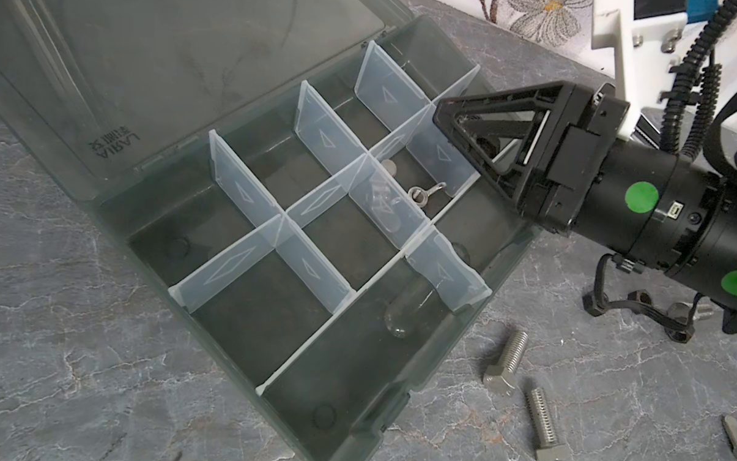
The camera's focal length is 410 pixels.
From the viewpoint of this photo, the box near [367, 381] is 28.0cm away.
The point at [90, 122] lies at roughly 28.3cm from the camera.
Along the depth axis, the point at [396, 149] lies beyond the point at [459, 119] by 8.9cm.
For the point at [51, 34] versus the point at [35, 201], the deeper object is the point at [51, 34].
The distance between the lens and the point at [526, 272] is 35.5cm.
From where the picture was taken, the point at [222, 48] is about 35.0cm away.
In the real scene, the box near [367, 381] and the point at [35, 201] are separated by 23.2cm, point to point.
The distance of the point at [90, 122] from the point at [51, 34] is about 7.9cm.
